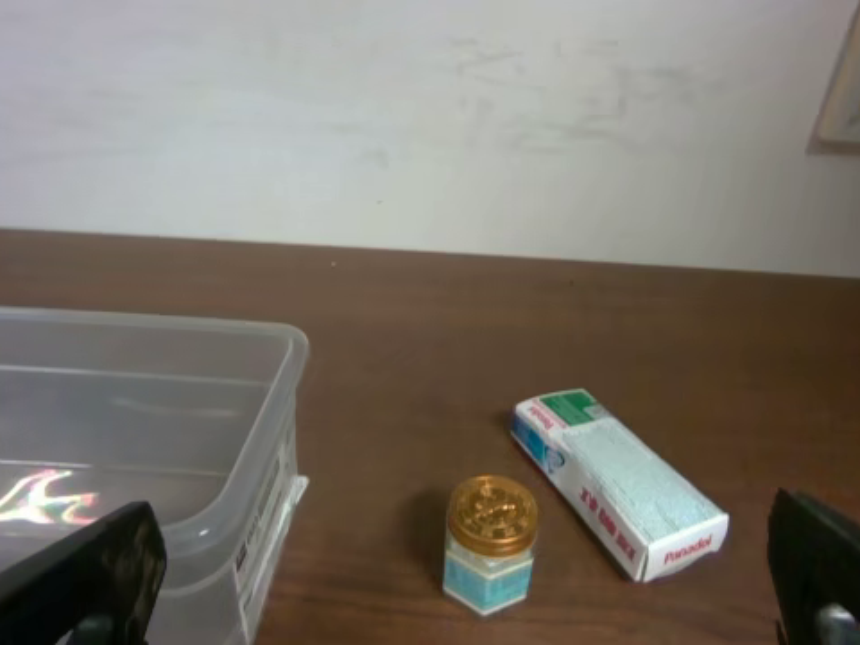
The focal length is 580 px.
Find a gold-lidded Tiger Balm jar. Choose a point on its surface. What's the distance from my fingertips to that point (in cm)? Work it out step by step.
Where the fingertips would meet: at (439, 534), depth ≈ 9.5 cm
Gold-lidded Tiger Balm jar: at (491, 513), depth ≈ 25.0 cm
Ahead = object depth - fingertip depth = 25.0 - 9.5 = 15.5 cm
Right of the fingertips ≈ 2.2 cm
Down from the fingertips ≈ 4.8 cm
Straight-line distance = √(ahead² + right² + down²) = √(15.5² + 2.2² + 4.8²) = 16.4 cm
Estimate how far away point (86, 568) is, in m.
0.073
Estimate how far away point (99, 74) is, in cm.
54.9
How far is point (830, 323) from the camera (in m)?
0.529
